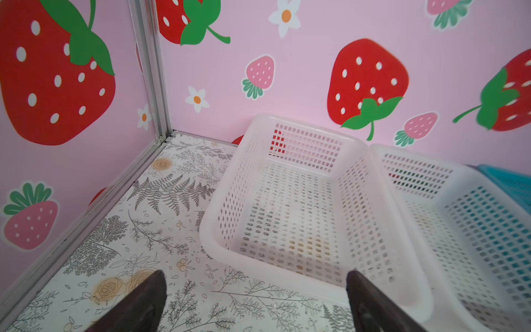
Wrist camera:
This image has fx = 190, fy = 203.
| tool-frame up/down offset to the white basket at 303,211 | Down 5.7 in. |
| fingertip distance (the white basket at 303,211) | 11.9 in. |
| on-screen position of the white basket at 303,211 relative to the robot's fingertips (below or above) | Above. |
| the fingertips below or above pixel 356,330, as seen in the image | Above. |
